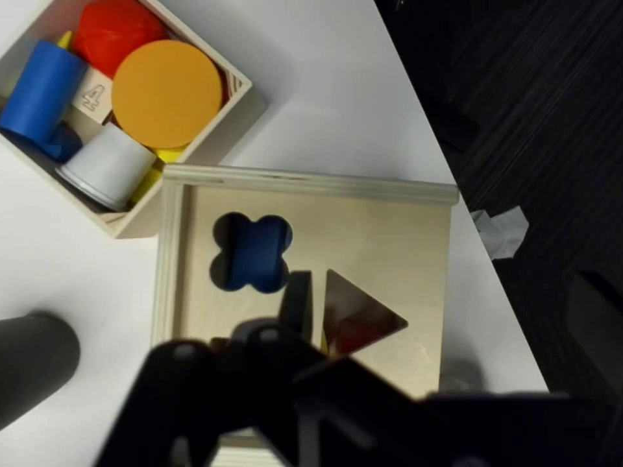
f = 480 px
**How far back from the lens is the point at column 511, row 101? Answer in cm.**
About 109.0 cm.

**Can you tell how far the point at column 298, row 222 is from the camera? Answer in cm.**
About 23.0 cm.

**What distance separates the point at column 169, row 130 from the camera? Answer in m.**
About 0.312 m.

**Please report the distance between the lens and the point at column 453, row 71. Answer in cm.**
About 109.5 cm.

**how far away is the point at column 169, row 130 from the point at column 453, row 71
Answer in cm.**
About 94.5 cm.

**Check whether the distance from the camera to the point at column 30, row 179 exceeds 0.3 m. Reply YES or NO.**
YES.

